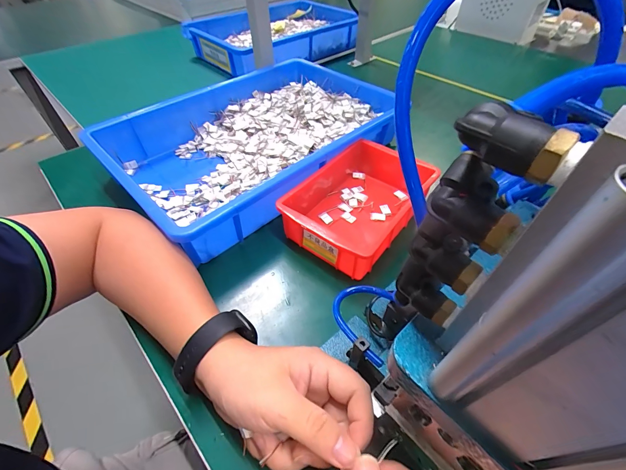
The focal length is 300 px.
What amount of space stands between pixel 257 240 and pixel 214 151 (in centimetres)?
21.6

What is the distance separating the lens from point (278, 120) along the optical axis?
0.534m

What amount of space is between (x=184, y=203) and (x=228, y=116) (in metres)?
0.206

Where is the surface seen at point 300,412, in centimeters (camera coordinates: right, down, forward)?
(-0.8, 11.3, 19.0)

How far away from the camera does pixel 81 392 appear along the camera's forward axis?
1035 mm

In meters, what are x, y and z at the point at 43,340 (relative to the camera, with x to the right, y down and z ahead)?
(-0.933, 0.363, 1.029)

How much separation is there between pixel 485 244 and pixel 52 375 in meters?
1.417

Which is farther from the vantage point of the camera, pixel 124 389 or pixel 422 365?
pixel 124 389

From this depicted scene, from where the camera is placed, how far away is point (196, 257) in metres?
0.351

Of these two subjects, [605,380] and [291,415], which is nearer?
[605,380]

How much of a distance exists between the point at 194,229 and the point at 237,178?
17.2 cm

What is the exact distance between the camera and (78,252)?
27.9cm

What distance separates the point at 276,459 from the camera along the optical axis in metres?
0.203

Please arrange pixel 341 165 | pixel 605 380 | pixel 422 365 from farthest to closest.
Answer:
1. pixel 341 165
2. pixel 422 365
3. pixel 605 380

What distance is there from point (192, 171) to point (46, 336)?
1015 mm

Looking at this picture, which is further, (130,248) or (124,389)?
(124,389)

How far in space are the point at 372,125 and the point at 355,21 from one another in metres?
0.572

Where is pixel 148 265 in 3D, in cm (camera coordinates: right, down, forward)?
(-15.9, 2.9, 28.8)

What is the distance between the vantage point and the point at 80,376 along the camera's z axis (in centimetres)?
104.8

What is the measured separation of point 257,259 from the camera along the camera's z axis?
380mm

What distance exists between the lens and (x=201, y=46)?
76.5cm

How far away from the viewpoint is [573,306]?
0.059m

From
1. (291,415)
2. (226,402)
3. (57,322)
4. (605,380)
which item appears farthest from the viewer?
(57,322)
